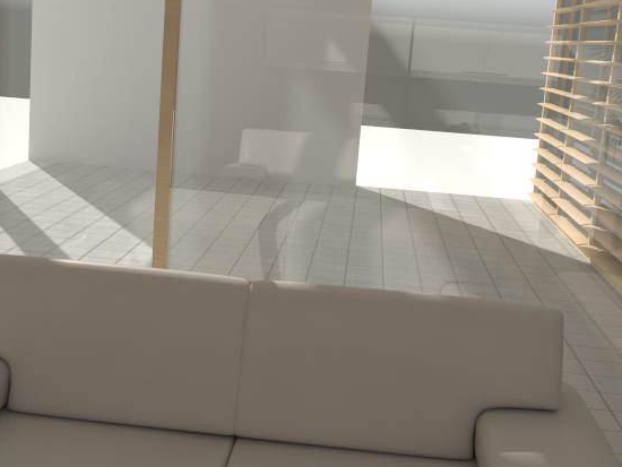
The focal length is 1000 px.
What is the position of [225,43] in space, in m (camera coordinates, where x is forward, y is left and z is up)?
(3.52, 0.30, 0.67)

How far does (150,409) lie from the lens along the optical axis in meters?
2.79

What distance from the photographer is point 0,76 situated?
3621mm

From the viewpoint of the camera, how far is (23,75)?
361cm

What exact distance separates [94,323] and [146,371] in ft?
0.67

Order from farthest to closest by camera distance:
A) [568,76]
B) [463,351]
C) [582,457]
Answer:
[568,76] → [463,351] → [582,457]

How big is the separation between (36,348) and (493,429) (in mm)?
1282

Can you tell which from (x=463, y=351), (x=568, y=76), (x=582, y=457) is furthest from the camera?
(x=568, y=76)

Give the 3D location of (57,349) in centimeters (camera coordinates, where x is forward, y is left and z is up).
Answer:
(282, 72, -33)

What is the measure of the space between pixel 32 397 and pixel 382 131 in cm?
152

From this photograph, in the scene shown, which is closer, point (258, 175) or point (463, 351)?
point (463, 351)

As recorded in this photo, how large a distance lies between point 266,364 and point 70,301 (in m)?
0.59

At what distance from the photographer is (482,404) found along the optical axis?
277 centimetres

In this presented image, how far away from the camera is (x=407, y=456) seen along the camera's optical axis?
2780 mm

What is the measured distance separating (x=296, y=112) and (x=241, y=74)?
0.78 feet

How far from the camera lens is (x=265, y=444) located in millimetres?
2782

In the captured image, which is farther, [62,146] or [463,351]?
[62,146]

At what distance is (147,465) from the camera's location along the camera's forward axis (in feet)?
8.48

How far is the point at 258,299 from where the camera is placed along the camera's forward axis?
2.84 meters

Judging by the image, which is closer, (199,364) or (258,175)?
(199,364)

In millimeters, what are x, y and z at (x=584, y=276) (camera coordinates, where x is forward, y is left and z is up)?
(3598, -966, -152)

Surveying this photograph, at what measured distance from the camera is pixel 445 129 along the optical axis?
3.53 m

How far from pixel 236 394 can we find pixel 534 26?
1643mm
